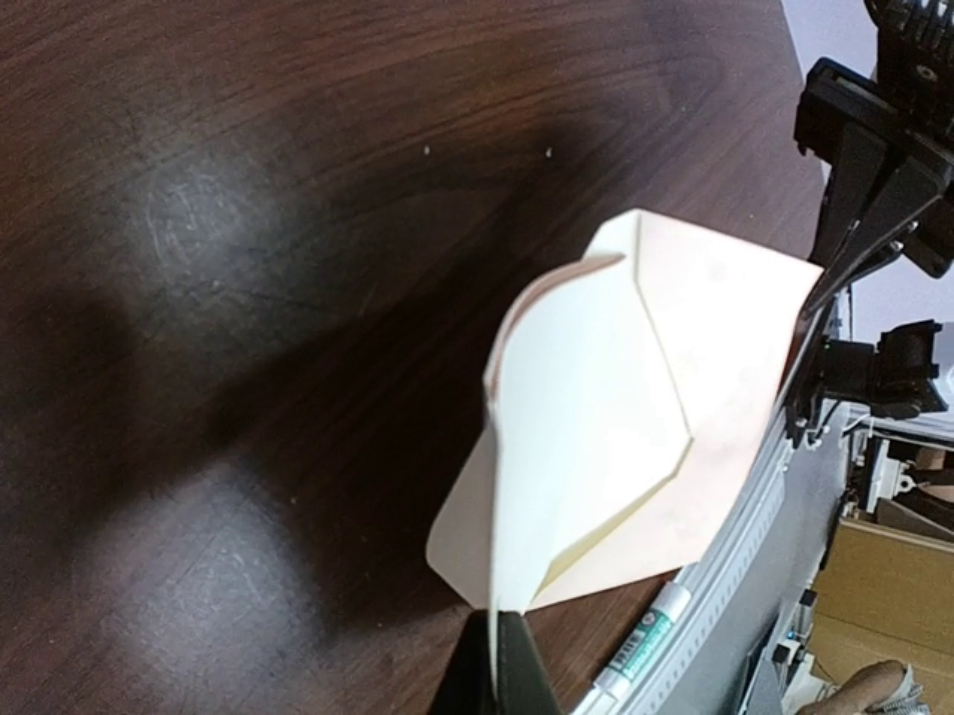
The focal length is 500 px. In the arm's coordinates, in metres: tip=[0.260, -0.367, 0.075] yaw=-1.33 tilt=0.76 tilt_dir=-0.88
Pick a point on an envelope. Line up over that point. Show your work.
Envelope: pixel (731, 343)
Spot straight below the gripper: (348, 522)
Offset right in the picture ≈ 0.105 m
Offset up in the picture ≈ 0.055 m
Picture right, in the arm's axes = (cos(yaw), sin(yaw)) = (cos(-1.33), sin(-1.33)) = (0.238, -0.971)
Picture up, in the arm's axes = (-sin(yaw), cos(yaw)) = (0.971, 0.238)
Move = offset right × picture right + offset up × picture up = 0.105 × (0.238, -0.971) + 0.055 × (0.971, 0.238) = (0.078, -0.089) m
Goal = tip + move = (0.260, -0.367) + (0.078, -0.089) = (0.338, -0.456) m
Distance to move = √(0.078² + (-0.089)²) = 0.118 m
Lined up before moving (within 0.02 m)? 0.118 ≥ 0.02, so no
